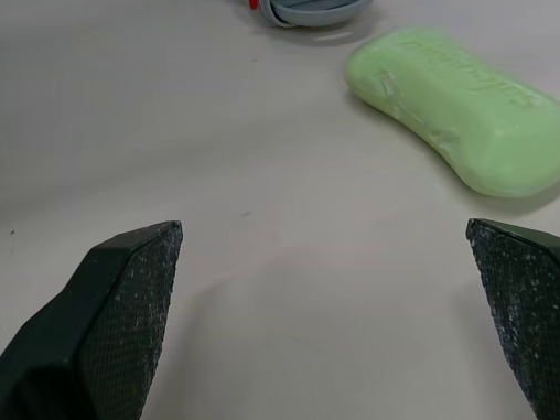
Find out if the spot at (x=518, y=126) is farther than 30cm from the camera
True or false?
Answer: False
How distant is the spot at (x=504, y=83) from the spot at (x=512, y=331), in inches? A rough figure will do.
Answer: 4
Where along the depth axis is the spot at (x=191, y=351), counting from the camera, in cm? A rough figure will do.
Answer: 11
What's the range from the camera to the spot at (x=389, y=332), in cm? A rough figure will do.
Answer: 11
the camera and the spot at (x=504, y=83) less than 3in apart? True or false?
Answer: False
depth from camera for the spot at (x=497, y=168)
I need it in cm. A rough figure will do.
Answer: 13
